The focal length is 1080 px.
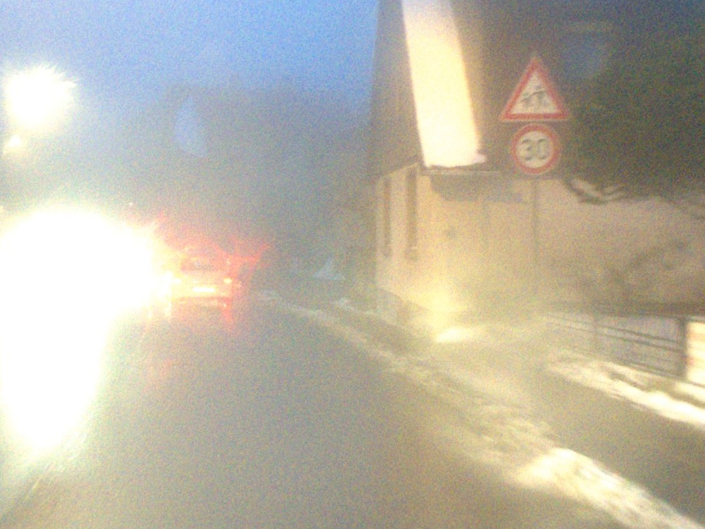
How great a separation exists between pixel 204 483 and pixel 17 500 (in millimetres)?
1156

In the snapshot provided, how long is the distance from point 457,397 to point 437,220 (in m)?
5.84

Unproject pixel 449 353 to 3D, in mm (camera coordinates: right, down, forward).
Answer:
(1336, 1159, 14916)

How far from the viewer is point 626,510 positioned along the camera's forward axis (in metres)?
6.41

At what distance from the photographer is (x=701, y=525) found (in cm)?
595

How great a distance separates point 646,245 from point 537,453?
31.1 feet

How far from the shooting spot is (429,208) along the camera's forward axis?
16714 mm

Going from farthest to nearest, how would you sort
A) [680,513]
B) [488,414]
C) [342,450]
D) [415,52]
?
[415,52]
[488,414]
[342,450]
[680,513]

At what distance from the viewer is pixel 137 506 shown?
263 inches

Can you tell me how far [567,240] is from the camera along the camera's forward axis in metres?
16.6

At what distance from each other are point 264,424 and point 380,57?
44.6ft

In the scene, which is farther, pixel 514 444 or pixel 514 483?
pixel 514 444

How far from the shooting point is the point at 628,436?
321 inches

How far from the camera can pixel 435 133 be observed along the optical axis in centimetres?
1662

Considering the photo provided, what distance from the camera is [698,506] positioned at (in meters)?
6.27

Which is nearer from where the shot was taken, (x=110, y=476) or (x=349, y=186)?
(x=110, y=476)

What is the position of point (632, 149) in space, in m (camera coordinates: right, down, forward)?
(2.96, -1.15, 11.44)

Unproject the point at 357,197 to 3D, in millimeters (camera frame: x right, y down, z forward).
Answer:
(117, -1506, 25525)

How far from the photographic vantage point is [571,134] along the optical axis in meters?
13.1

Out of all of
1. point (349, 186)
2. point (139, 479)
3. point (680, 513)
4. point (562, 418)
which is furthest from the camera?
point (349, 186)

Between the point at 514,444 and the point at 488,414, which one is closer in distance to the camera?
the point at 514,444

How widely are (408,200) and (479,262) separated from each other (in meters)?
2.88

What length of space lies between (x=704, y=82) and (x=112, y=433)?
6.27m
